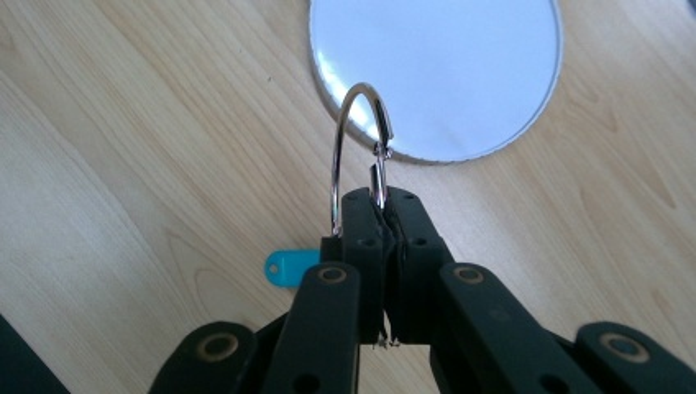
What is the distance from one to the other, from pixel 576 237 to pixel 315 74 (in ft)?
0.69

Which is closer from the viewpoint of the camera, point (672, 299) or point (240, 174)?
point (240, 174)

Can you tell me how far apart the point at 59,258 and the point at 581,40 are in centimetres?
37.3

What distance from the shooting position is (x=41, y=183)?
21.0cm

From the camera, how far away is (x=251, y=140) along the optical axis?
22.5 cm

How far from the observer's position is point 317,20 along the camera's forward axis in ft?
0.72

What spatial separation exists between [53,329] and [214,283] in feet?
0.31

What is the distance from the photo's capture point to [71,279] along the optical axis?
0.21m

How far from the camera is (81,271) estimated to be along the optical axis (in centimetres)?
21.0

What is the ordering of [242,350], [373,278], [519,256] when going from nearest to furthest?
[242,350] < [373,278] < [519,256]

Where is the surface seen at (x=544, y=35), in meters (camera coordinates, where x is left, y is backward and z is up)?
(-0.133, -0.240, 0.109)

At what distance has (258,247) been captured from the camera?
0.22m

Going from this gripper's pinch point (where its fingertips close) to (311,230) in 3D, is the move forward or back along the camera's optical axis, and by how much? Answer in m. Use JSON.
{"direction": "forward", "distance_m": 0.115}

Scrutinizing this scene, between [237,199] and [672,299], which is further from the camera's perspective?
[672,299]

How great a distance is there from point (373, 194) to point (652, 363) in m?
0.09

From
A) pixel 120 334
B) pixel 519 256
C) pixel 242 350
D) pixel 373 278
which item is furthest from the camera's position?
pixel 519 256

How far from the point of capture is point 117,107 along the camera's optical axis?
0.22 metres

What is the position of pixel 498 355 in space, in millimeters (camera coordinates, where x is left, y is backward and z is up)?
(-22, -51, -23)

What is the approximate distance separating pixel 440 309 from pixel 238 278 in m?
0.17

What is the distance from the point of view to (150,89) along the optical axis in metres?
0.22

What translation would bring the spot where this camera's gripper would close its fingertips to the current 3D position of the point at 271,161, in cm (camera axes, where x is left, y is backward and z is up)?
(5.7, -11.4, 2.9)

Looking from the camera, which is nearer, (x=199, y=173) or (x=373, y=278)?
(x=373, y=278)

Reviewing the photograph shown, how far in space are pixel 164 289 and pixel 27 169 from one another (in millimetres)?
107

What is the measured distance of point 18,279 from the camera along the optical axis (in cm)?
20.6

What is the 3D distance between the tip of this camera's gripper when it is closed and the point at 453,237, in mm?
142

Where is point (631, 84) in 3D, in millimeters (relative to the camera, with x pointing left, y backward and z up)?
(-207, -258, 82)

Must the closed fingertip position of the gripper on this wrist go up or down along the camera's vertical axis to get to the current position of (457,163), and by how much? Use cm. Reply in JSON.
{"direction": "up", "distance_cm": 2.9}
